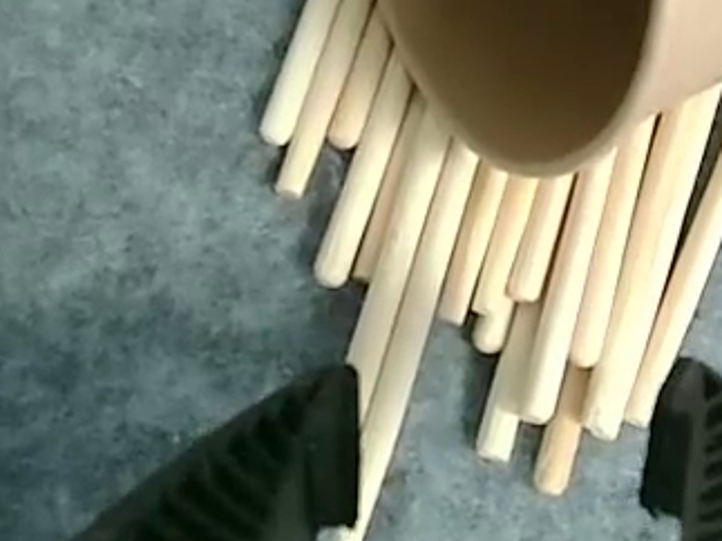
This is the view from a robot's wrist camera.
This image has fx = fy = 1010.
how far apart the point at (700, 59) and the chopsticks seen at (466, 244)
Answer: Roughly 5.4 centimeters.
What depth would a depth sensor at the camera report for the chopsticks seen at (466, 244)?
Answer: Roughly 16.7 centimeters.
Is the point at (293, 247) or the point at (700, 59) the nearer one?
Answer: The point at (700, 59).
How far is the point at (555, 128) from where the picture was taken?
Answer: Roughly 14.8 centimeters.
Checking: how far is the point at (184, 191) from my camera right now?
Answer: Roughly 16.7 centimeters.
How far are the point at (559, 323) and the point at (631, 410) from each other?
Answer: Roughly 2.1 centimeters.
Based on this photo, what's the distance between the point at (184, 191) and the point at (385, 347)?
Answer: Roughly 4.2 centimeters.
